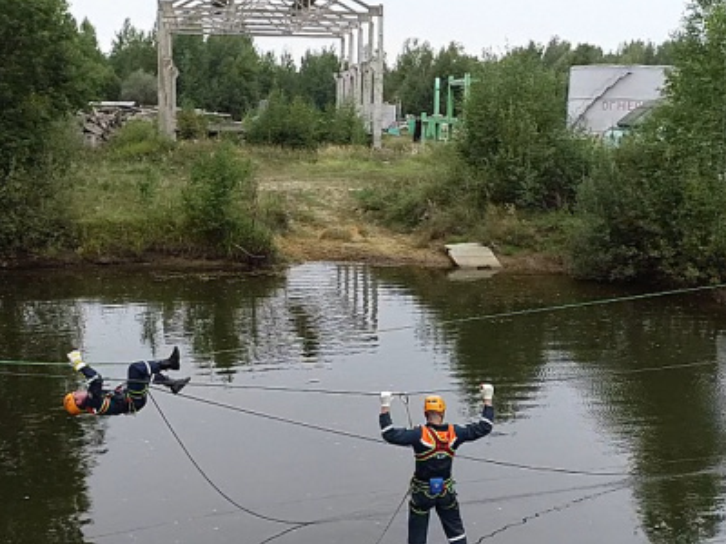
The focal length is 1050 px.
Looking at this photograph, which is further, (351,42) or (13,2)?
(351,42)

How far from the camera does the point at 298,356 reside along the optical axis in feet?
70.4

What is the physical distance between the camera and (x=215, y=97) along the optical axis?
75.5m

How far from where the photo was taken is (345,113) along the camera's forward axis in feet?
164

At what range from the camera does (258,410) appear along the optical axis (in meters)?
17.7

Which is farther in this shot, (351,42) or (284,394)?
(351,42)

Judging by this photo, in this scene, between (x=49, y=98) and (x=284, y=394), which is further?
(x=49, y=98)

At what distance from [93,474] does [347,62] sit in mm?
41017

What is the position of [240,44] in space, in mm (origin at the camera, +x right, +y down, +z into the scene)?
(-9345, -17289, 80309)

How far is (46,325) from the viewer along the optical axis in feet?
78.2

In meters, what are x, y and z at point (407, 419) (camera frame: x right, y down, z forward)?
(0.70, 2.35, 16.56)

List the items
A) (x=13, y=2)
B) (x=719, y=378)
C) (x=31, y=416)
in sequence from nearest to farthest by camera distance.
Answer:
(x=31, y=416), (x=719, y=378), (x=13, y=2)

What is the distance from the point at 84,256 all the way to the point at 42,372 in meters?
12.9

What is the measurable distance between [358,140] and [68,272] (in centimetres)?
2081

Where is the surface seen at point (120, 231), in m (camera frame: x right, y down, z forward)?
(-7.66, -1.29, 32.97)

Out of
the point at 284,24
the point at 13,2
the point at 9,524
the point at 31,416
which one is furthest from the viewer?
the point at 284,24

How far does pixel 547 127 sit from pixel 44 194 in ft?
56.6

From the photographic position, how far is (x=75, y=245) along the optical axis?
32568 mm

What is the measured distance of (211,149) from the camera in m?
43.0

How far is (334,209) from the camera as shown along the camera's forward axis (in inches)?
1504

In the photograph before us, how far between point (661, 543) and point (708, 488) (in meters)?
2.15

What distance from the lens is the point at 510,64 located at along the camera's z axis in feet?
124

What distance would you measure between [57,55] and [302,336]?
14038 mm
